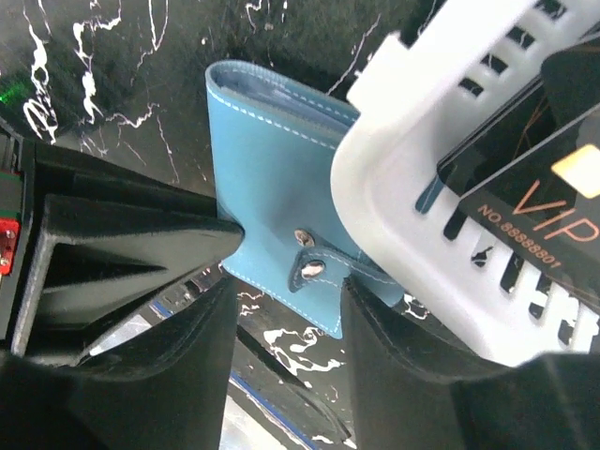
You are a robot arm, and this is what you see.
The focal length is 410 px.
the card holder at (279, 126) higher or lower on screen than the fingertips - higher
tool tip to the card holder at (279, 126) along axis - 21 mm
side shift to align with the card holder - left: 2 mm
